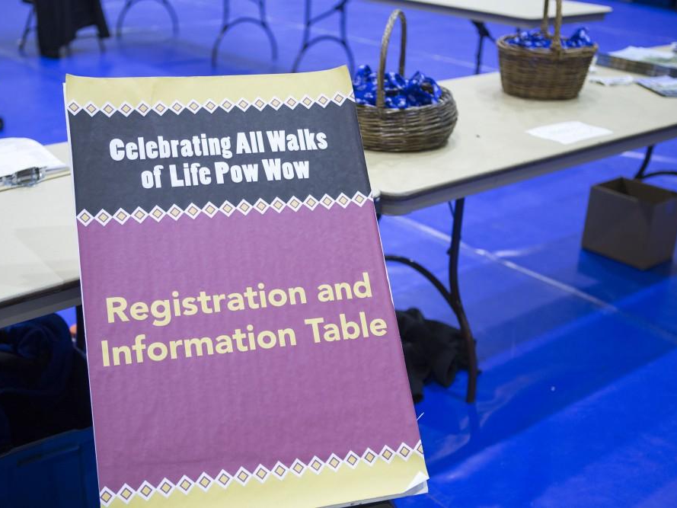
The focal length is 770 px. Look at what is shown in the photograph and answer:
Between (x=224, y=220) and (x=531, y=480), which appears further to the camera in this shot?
(x=531, y=480)

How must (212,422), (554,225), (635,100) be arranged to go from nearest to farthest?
(212,422), (635,100), (554,225)

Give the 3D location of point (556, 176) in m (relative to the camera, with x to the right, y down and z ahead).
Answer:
(1.14, -0.41, 4.04)

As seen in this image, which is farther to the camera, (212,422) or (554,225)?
(554,225)

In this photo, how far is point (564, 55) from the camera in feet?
7.44

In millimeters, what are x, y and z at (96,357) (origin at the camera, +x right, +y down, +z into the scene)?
(-347, 148, 1094)

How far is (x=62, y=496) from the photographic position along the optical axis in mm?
1560

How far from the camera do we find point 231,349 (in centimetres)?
115

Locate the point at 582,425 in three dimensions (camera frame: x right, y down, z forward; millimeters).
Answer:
(682, 480, 2163)

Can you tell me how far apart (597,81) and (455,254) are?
34.0 inches

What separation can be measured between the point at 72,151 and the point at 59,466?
0.70 meters

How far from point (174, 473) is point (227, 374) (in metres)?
0.16

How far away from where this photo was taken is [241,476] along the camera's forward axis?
1.11 m

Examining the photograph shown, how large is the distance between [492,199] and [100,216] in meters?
2.80

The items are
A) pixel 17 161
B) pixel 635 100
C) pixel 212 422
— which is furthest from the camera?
pixel 635 100

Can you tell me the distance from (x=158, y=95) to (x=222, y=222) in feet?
0.75

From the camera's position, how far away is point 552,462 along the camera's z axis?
2015 millimetres

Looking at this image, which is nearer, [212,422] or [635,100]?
[212,422]

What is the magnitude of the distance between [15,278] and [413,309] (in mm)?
1494

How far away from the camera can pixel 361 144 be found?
1281 mm

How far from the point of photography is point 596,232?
3.15 meters

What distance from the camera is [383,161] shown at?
182cm

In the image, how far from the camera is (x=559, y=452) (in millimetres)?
2052
